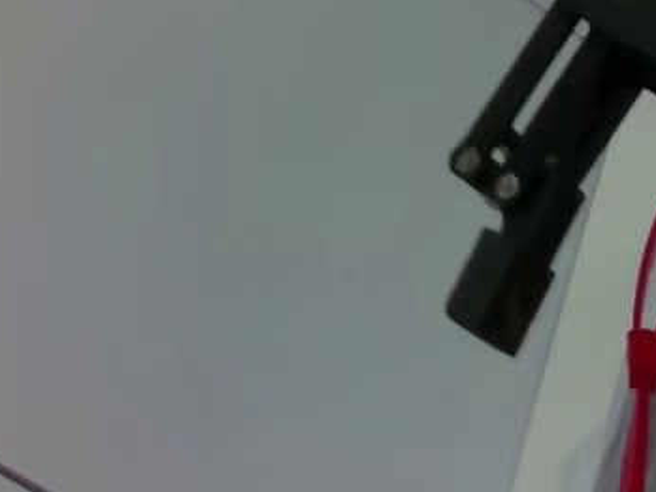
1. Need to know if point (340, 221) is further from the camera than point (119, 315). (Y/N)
Y
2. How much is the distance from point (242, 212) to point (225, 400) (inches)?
3.5 in
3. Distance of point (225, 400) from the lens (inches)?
18.3 in
